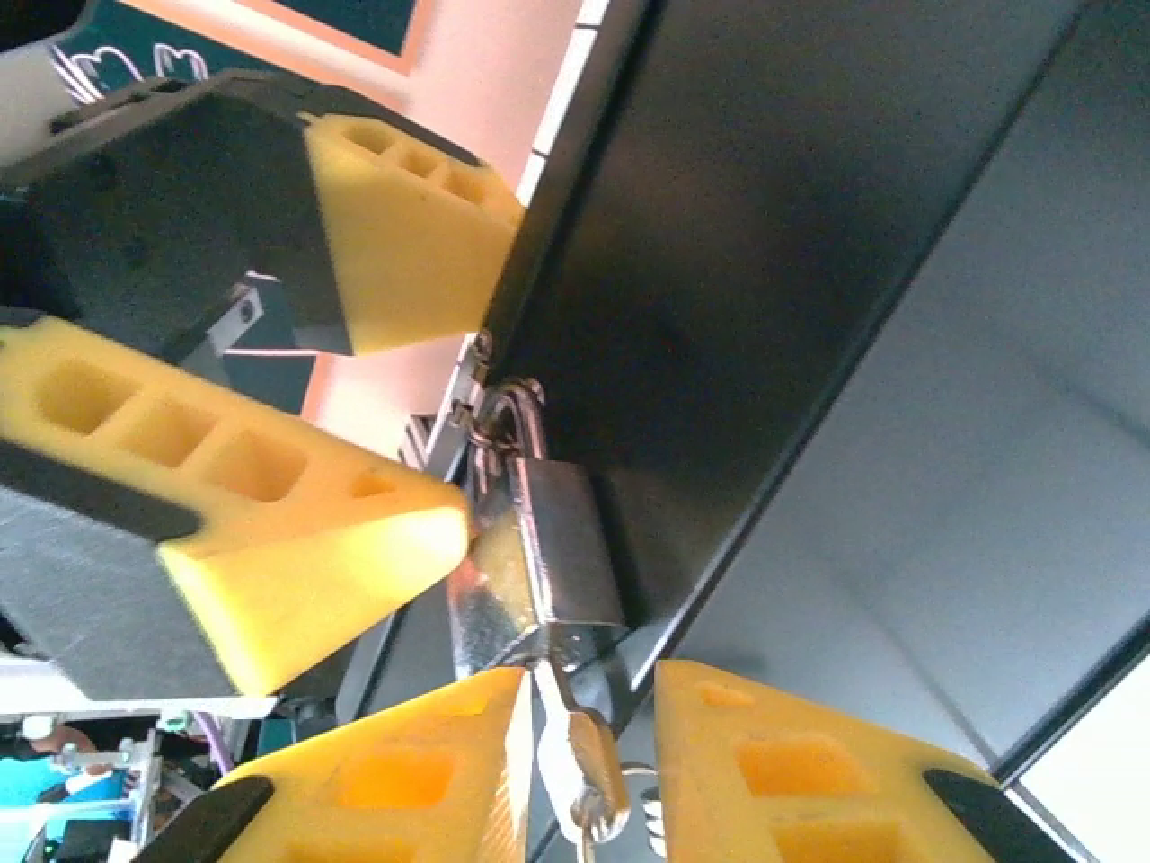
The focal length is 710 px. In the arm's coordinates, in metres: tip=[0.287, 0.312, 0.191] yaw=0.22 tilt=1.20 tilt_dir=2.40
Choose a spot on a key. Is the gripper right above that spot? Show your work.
Key: at (586, 765)
Where the gripper would land: (590, 701)
Error right in the image ≈ 0.003 m
Error up in the image ≈ -0.008 m
Image right, in the arm's axes = (cos(yaw), sin(yaw)) = (cos(0.22), sin(0.22)) = (0.976, 0.218)
Image up, in the arm's axes = (-sin(yaw), cos(yaw)) = (-0.218, 0.976)
Move = error right × image right + error up × image up = 0.003 × (0.976, 0.218) + (-0.008) × (-0.218, 0.976) = (0.005, -0.007) m
Goal = tip + move = (0.287, 0.312) + (0.005, -0.007) = (0.292, 0.305) m
Length of the move = √(0.005² + (-0.007)²) = 0.009 m
Lined up (within 0.02 m)? 0.009 < 0.02, so yes
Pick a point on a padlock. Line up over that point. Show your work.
Padlock: at (548, 549)
Where the gripper would land: (590, 701)
Error right in the image ≈ -0.001 m
Error up in the image ≈ 0.020 m
Image right, in the arm's axes = (cos(yaw), sin(yaw)) = (cos(0.22), sin(0.22)) = (0.976, 0.218)
Image up, in the arm's axes = (-sin(yaw), cos(yaw)) = (-0.218, 0.976)
Move = error right × image right + error up × image up = -0.001 × (0.976, 0.218) + 0.020 × (-0.218, 0.976) = (-0.005, 0.019) m
Goal = tip + move = (0.287, 0.312) + (-0.005, 0.019) = (0.282, 0.331) m
Length of the move = √((-0.005)² + 0.019²) = 0.01965 m
Lined up already (within 0.02 m)? 0.01965 < 0.02, so yes
